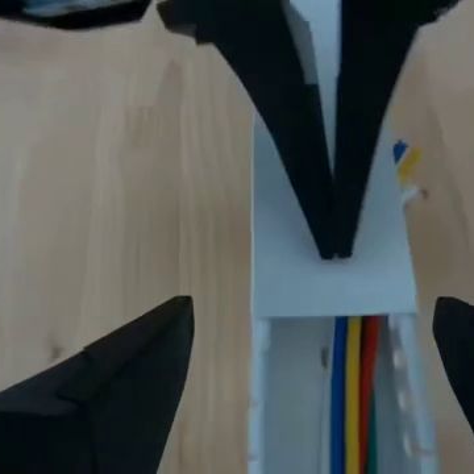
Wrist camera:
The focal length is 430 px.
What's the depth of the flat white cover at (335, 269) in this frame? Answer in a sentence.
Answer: The camera is 132 mm from the flat white cover at (335, 269).
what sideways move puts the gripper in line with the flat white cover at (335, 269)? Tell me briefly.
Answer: Maybe 6 mm right.
